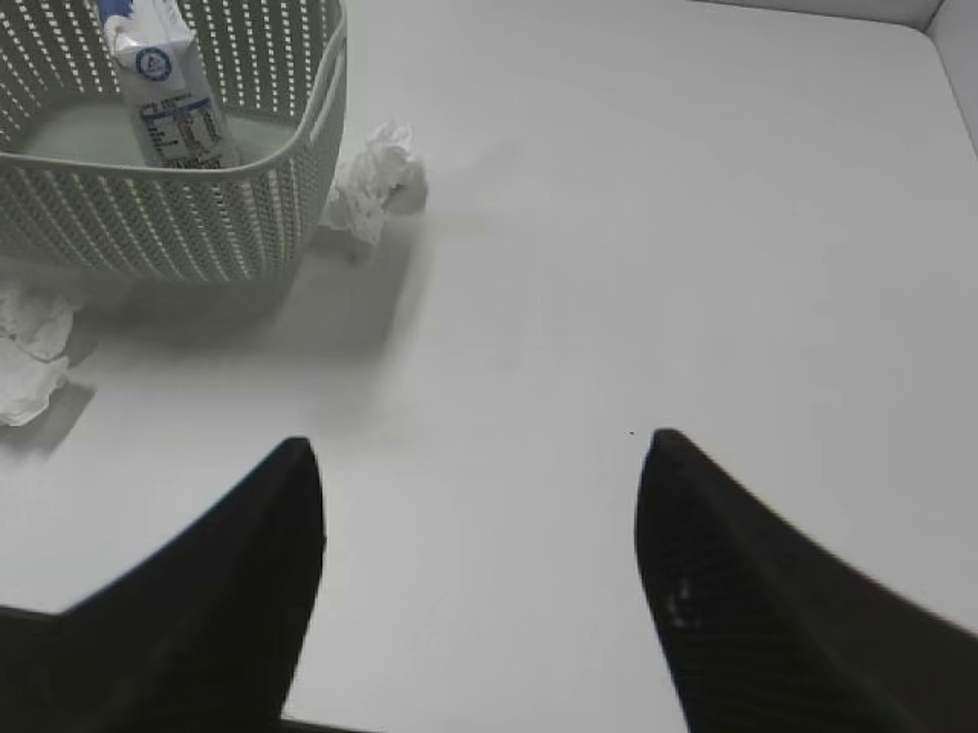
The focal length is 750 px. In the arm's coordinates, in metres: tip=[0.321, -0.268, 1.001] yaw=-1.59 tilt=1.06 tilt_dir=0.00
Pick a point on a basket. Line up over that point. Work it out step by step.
Basket: at (185, 214)
Where the gripper would land: (488, 725)
Offset right in the image ≈ -0.121 m
Offset up in the image ≈ 0.175 m
Image right, in the arm's axes = (cos(yaw), sin(yaw)) = (cos(-1.59), sin(-1.59)) = (-0.019, -1.000)
Image up, in the arm's axes = (-sin(yaw), cos(yaw)) = (1.000, -0.019)
Move = offset right · image right + offset up · image up = -0.121 · (-0.019, -1.000) + 0.175 · (1.000, -0.019) = (0.177, 0.118) m
Goal = tip + move = (0.321, -0.268) + (0.177, 0.118) = (0.498, -0.150) m
Length of the move = √(0.177² + 0.118²) = 0.213 m
Already lined up (within 0.02 m)? 0.213 ≥ 0.02, so no
